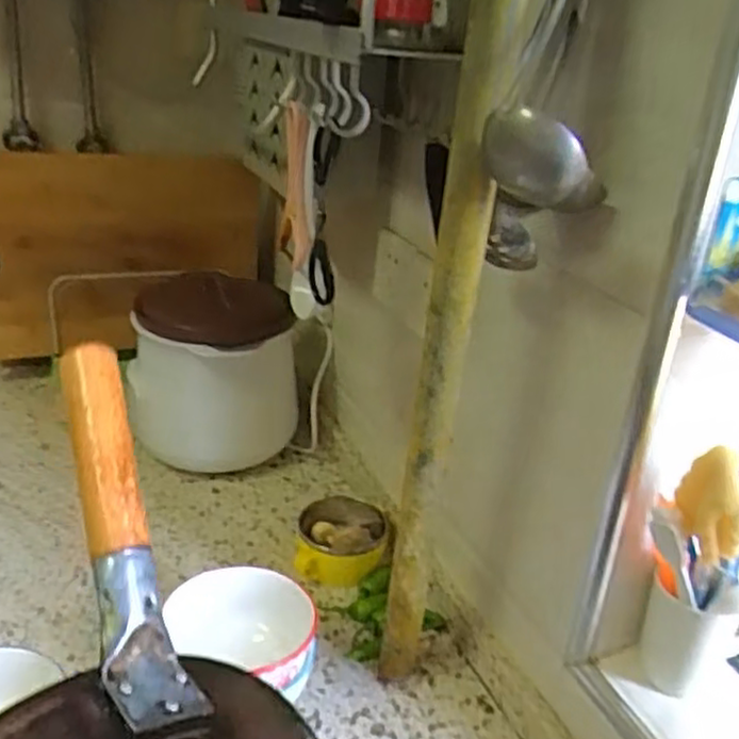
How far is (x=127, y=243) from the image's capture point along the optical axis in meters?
1.07

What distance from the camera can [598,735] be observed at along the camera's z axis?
58.2 cm

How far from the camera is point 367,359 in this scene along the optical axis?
3.004ft

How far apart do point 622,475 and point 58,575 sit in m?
0.57

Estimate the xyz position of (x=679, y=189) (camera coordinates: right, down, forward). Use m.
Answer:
(0.188, -0.109, 0.449)

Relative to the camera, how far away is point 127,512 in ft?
1.31

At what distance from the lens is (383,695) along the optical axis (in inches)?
26.82

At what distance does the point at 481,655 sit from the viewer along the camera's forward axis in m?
0.70

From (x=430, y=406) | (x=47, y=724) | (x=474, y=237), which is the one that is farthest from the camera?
(x=430, y=406)

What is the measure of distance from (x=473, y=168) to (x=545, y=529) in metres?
0.31

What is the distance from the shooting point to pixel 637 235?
1.596 ft

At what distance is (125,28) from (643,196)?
929mm

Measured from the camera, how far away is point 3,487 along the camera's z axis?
915mm

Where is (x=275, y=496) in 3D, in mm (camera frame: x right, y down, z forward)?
(-115, 155, 933)

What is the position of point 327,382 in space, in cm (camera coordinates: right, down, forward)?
(-5.7, 1.8, 102.6)

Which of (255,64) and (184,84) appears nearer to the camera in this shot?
(255,64)

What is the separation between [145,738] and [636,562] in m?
0.37

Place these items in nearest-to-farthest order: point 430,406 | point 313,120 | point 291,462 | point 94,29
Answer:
1. point 430,406
2. point 313,120
3. point 291,462
4. point 94,29

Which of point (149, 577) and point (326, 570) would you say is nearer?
point (149, 577)

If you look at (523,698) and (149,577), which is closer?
(149,577)

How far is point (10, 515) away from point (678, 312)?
74.8 centimetres

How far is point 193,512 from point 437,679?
351mm

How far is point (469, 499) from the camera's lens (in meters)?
0.74
